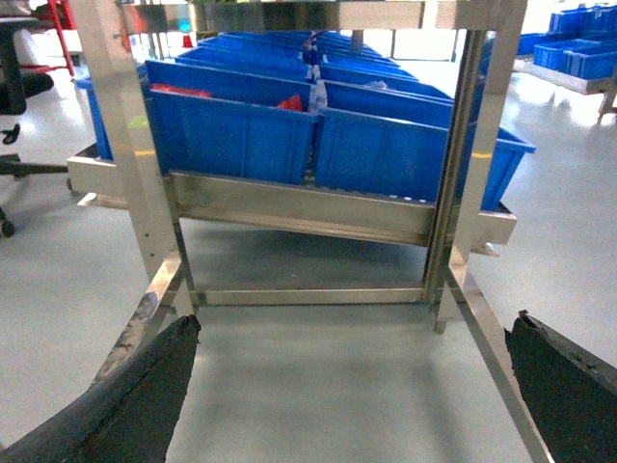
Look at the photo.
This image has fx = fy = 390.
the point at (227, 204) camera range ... 85.4 cm.
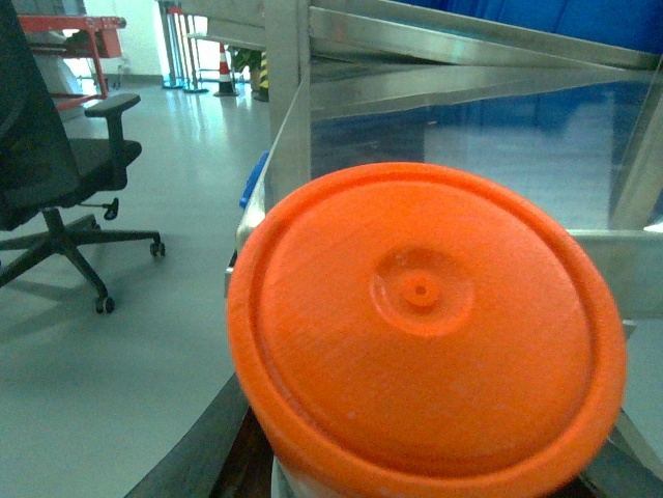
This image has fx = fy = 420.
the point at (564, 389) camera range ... 5.9 cm.
